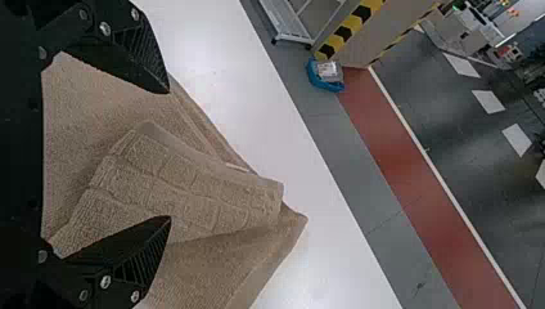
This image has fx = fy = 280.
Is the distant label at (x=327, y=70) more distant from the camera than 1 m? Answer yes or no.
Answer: yes
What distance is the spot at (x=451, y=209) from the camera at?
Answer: approx. 2.46 m
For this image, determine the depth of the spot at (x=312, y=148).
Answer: approx. 0.42 m
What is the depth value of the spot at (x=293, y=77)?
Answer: approx. 2.02 m
